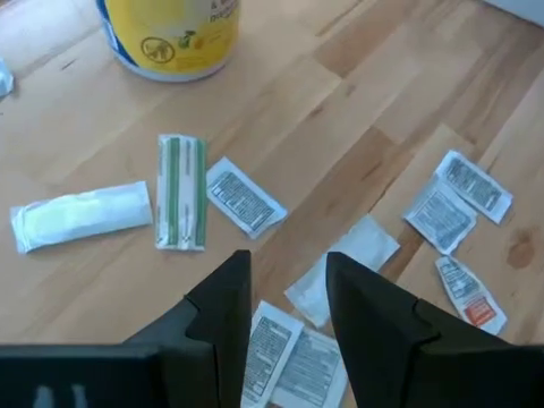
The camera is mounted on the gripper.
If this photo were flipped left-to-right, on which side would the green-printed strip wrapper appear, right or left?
right

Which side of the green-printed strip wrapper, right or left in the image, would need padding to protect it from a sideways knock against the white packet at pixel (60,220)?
left

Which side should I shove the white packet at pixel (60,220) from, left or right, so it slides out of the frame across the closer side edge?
right

